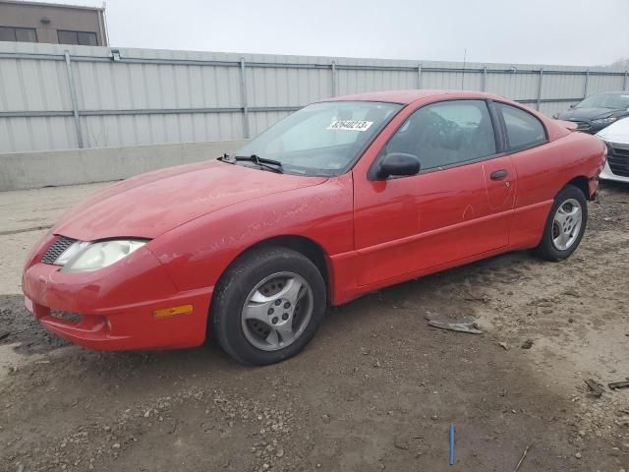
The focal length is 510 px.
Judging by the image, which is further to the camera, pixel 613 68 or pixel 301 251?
pixel 613 68

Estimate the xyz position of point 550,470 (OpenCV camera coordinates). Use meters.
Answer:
(1.00, 1.00, 2.16)

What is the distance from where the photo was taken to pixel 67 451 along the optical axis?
2.33m

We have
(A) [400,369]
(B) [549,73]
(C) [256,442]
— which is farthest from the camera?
(B) [549,73]

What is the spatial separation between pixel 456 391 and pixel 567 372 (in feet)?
2.29

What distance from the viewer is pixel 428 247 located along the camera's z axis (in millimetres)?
3562

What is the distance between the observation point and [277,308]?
2.94 meters

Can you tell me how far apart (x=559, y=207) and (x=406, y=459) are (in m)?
3.10

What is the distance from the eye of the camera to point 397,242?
3.37m

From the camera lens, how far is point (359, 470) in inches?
86.4

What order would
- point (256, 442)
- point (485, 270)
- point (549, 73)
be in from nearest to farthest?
point (256, 442) < point (485, 270) < point (549, 73)

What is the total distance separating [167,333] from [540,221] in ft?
10.6

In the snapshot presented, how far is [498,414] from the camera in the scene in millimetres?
2529

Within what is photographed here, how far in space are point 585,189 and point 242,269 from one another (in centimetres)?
356

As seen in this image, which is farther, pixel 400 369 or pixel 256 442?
pixel 400 369

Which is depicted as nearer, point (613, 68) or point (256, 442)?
point (256, 442)

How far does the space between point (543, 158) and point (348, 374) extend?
258cm

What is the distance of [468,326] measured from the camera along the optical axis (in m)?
3.46

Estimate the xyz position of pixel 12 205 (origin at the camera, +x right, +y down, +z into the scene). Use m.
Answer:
(-4.70, -0.48, 7.92)

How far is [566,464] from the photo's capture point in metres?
2.19

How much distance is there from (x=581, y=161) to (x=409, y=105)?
194 centimetres

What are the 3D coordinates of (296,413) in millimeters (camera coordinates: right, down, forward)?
(-91, 892, 2561)

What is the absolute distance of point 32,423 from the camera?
2531 mm
